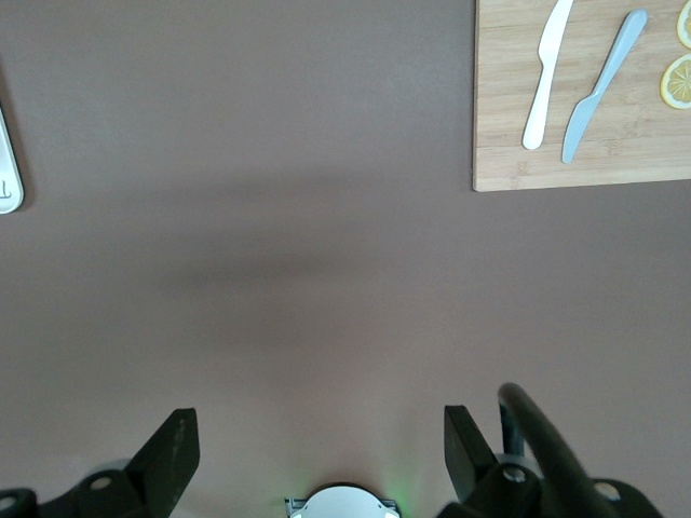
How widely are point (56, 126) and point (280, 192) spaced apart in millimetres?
297

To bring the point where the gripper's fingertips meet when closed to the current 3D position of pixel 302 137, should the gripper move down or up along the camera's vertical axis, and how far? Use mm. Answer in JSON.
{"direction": "up", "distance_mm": 214}

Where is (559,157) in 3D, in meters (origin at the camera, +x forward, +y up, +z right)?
(0.511, 0.128, 0.261)

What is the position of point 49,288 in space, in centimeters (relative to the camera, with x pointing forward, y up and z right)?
(60.0, -4.1, -43.3)

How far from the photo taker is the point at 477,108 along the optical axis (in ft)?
1.627

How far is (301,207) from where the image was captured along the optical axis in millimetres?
551

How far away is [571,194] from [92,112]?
2.032 feet

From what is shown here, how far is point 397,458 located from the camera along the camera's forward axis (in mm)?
672

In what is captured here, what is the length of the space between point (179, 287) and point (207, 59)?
0.996 feet

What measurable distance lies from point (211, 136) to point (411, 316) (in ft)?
1.185

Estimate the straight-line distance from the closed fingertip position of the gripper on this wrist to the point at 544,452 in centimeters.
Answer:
8.9

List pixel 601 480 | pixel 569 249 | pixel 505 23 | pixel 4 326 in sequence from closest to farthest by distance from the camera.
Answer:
pixel 601 480
pixel 505 23
pixel 569 249
pixel 4 326

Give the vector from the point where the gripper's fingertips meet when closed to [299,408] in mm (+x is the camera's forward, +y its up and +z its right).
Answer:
(485, -170, -64)

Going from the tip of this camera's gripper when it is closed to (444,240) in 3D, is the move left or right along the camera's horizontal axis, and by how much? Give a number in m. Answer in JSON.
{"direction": "right", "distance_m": 0.139}

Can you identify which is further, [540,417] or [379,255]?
[379,255]

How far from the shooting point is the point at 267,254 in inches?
22.54

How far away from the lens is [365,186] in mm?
540

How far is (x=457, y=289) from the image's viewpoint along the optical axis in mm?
579

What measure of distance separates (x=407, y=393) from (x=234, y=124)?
1.486 ft

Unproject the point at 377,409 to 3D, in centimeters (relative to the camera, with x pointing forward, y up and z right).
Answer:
(64.5, -23.0, 4.5)

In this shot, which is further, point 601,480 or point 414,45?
point 414,45

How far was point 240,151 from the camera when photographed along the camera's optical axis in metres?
0.532

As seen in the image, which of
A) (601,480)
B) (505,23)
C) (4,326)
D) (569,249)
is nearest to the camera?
(601,480)

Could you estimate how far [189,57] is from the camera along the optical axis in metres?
0.500

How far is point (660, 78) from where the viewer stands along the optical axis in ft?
1.579

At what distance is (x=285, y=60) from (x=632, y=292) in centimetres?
55.2

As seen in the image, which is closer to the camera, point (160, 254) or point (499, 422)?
point (160, 254)
